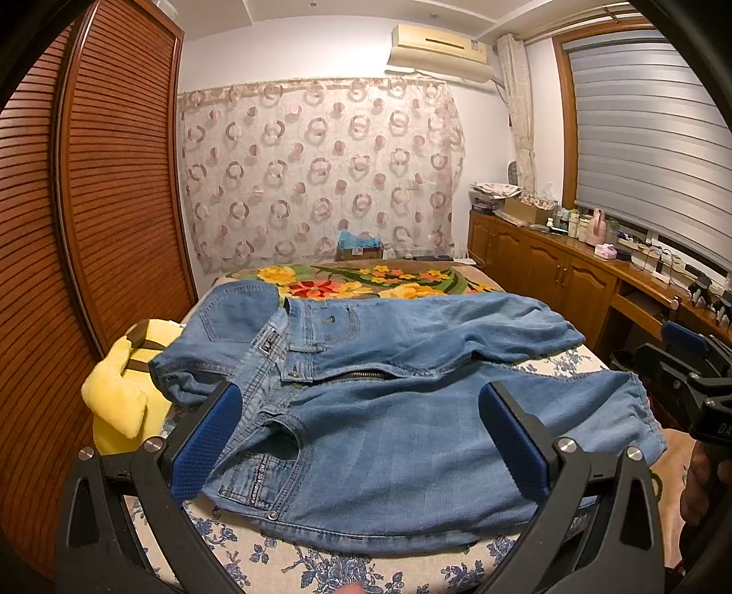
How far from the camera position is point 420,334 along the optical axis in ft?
1.423

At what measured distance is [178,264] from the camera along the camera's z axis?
1104mm

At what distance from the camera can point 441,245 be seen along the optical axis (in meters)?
2.264

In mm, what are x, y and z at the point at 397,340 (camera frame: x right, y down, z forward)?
(59, 47, 420)

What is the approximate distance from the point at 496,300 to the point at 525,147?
2.000 metres

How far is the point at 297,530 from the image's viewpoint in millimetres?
178

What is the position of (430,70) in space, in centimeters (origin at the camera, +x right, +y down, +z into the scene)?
(57.4, -188.6, 160.6)

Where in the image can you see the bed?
[320, 562]

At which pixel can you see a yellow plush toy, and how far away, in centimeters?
(119, 393), 37.2 centimeters

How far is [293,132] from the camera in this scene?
5.791 feet

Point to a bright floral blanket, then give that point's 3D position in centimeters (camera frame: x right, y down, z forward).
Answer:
(366, 281), at (4.2, -12.6, 133.8)

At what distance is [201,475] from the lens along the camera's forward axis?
2.73 inches

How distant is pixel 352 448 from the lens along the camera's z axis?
261 millimetres

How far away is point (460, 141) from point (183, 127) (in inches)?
86.99

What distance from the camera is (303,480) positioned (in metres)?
0.224

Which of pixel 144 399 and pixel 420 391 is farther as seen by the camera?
pixel 144 399

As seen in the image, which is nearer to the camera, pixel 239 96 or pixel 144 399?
pixel 144 399

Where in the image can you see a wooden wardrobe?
[92, 206]

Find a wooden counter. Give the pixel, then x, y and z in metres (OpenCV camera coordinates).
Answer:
(572, 274), at (1.188, -0.187, 1.237)

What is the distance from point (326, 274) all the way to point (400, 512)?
1278 mm

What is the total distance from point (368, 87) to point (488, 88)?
106.3 cm

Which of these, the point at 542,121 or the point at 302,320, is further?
the point at 542,121
